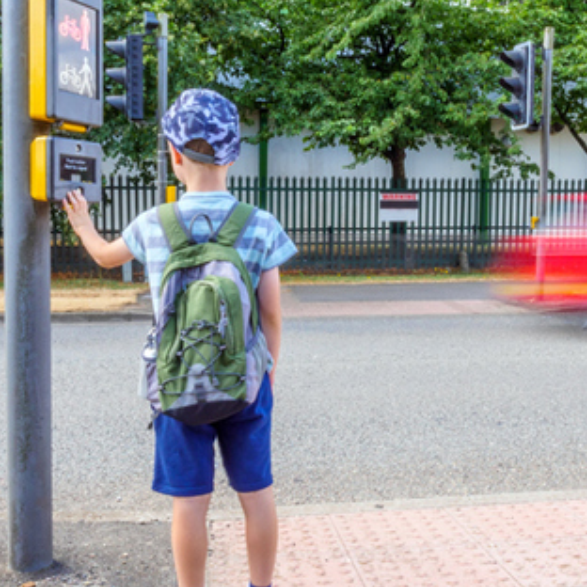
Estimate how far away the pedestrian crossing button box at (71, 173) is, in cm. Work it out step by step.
Endpoints: (30, 169), (101, 169)
Real size ≈ 25.8 cm
Size in the image = 101 - 30 = 71 px
Focal length ≈ 900 px
Depth = focal length × real size / size in the image = 900 × 25.8 / 71 = 327.0 cm
